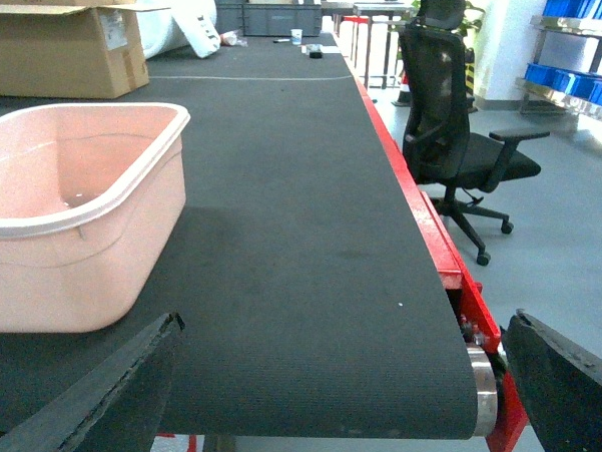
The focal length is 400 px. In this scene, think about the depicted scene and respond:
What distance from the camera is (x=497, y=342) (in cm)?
40.7

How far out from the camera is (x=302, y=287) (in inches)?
17.85

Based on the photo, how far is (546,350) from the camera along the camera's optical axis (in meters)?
0.082

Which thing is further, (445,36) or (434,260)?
(445,36)

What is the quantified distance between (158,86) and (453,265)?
1.232m

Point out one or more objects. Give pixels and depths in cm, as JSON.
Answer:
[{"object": "office chair", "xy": [459, 135], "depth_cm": 164.7}]

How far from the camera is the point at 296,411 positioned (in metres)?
0.348

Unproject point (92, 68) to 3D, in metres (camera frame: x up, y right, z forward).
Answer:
(0.460, -0.609, 1.178)

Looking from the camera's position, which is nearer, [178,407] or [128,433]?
[128,433]

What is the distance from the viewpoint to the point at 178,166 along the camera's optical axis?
0.534 meters

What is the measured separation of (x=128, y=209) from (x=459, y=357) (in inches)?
13.28

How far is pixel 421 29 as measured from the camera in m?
1.534

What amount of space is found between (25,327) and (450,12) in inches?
62.53

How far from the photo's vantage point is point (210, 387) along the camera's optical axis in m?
0.356

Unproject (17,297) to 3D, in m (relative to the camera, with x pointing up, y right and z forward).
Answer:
(-0.060, -0.239, 0.337)

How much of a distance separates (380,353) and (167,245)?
305mm

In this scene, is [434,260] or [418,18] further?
[418,18]

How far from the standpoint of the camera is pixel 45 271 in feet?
1.053
